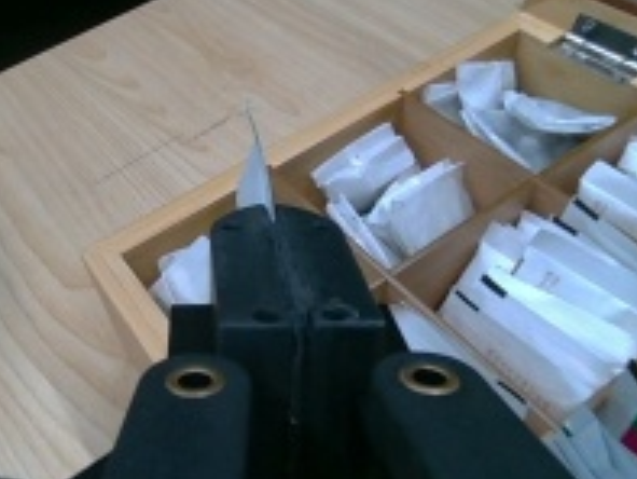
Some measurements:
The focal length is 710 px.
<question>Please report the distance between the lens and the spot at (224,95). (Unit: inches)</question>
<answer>16.9 in.</answer>
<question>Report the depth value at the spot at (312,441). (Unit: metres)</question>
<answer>0.081 m.</answer>
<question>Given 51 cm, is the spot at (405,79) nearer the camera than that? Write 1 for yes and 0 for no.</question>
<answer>1</answer>
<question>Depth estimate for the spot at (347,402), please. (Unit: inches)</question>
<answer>3.2 in.</answer>
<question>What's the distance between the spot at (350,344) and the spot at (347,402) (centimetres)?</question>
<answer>0.7 cm.</answer>
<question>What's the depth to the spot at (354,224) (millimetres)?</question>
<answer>260 mm.</answer>
